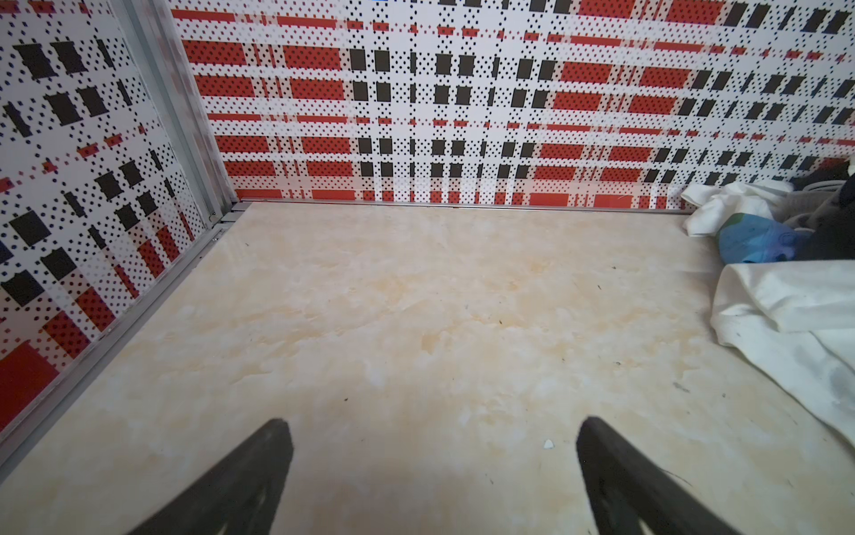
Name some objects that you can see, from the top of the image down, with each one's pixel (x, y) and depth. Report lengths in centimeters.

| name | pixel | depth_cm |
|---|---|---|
| white cloth | [763, 198] | 46.4 |
| blue cloth | [743, 238] | 34.5 |

